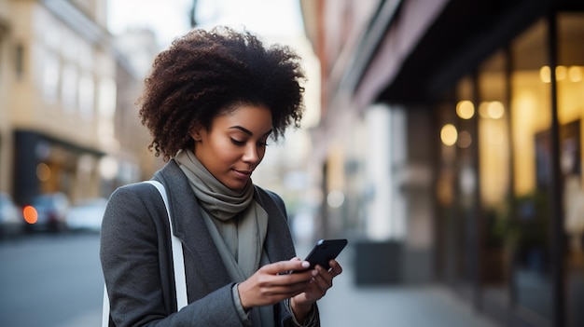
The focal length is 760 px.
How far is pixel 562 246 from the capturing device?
261 inches

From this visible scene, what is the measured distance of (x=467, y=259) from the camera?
412 inches

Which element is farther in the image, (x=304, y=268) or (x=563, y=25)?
(x=563, y=25)

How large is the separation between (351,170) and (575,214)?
13693mm

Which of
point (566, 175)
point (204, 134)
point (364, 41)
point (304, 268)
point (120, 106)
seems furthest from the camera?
point (120, 106)

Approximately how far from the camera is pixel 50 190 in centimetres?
4294

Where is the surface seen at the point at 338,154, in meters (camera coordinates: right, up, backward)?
(1.50, 0.30, -24.78)

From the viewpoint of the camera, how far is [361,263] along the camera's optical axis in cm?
1248

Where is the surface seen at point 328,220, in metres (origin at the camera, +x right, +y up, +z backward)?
(1.30, -2.01, -26.94)

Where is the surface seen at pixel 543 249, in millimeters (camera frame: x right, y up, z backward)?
(2404, -821, -7281)

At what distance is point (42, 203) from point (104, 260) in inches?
1214

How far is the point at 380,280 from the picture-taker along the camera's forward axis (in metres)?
12.6

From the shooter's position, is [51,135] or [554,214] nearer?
[554,214]

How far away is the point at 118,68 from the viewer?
184 ft

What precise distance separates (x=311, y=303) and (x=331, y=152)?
23417mm

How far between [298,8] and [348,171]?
15403 millimetres

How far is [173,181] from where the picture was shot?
2.15m

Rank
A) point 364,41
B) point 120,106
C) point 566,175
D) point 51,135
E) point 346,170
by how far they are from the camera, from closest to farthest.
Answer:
1. point 566,175
2. point 364,41
3. point 346,170
4. point 51,135
5. point 120,106

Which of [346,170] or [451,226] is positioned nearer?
[451,226]

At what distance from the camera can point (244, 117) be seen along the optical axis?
2.14 m

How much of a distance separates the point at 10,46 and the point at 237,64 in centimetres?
3759

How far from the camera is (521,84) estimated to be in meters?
8.16

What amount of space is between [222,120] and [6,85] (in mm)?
36709
